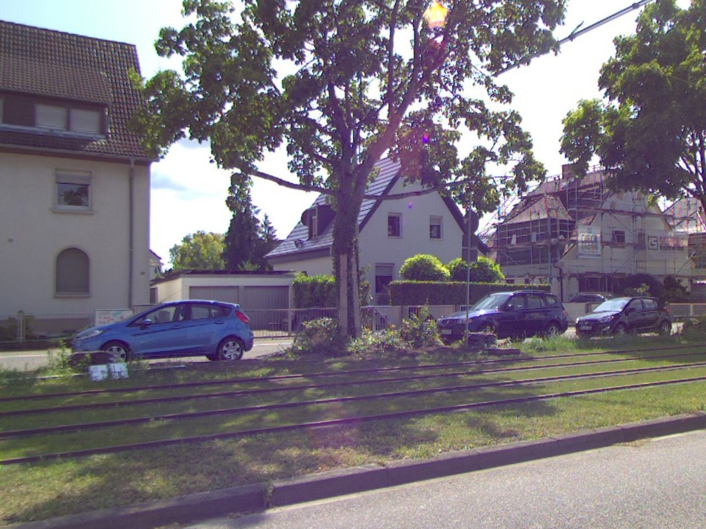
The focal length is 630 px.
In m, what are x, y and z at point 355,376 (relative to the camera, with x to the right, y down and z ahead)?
(0.06, 1.91, 11.25)

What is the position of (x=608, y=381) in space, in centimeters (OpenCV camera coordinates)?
(411, 181, 993)

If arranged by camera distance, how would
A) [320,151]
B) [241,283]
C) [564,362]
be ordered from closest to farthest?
1. [564,362]
2. [320,151]
3. [241,283]

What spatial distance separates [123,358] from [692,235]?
42.4m

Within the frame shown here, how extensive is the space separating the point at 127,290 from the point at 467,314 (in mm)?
13475

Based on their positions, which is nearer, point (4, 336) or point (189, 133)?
point (189, 133)

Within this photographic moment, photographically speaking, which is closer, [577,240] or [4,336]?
[4,336]

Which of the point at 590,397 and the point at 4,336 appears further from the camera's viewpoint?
the point at 4,336

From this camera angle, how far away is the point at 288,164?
19948 millimetres

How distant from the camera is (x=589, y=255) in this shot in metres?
40.0

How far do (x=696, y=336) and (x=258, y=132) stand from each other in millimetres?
14406

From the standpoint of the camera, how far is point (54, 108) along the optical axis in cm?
2456

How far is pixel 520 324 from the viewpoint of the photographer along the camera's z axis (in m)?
17.1

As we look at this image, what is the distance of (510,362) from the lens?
12890 millimetres

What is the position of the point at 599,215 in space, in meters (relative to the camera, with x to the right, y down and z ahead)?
(16.19, -3.09, 40.60)

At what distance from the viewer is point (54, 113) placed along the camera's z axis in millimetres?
24559

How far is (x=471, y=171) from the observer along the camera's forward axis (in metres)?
19.7

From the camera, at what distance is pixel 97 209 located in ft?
79.6

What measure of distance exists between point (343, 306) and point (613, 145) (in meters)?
12.8

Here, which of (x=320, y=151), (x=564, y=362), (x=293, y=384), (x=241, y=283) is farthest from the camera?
(x=241, y=283)

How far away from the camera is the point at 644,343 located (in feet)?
56.4

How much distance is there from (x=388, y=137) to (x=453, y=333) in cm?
543

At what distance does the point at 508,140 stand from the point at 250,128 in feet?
25.7
